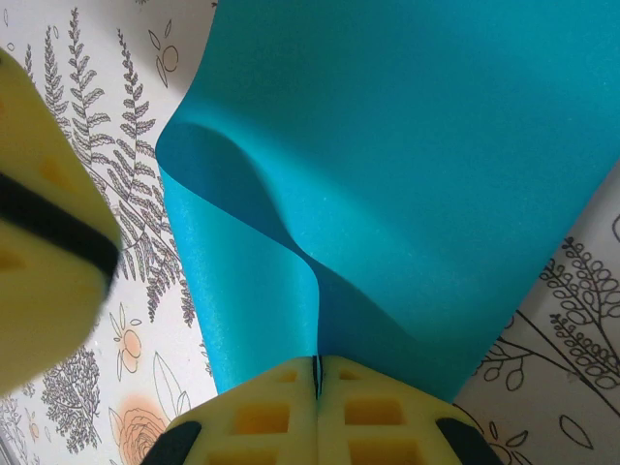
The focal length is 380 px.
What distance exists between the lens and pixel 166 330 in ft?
0.42

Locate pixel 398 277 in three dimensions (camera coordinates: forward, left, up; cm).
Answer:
(8.1, -1.8, -1.0)

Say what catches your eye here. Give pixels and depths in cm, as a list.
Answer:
- sheet [408,145]: 7.7 cm

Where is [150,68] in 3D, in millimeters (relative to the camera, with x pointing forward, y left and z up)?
(117, 51, 51)

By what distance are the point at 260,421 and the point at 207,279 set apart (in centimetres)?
4.9

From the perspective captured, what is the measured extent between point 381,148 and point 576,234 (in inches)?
1.55

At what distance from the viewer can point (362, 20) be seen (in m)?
0.08

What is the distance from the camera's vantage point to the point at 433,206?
0.249 feet

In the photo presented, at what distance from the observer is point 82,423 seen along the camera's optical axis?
168 millimetres

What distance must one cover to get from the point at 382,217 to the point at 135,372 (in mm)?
115

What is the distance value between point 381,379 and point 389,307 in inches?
0.59

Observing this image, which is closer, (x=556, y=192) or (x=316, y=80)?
(x=556, y=192)

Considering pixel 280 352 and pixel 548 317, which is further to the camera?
pixel 280 352

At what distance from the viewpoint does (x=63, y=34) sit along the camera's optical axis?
141mm

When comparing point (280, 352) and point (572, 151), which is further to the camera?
point (280, 352)

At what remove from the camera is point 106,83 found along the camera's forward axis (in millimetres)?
130

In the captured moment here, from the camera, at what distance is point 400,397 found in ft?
0.23

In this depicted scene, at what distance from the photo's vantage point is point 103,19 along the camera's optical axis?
0.13 m
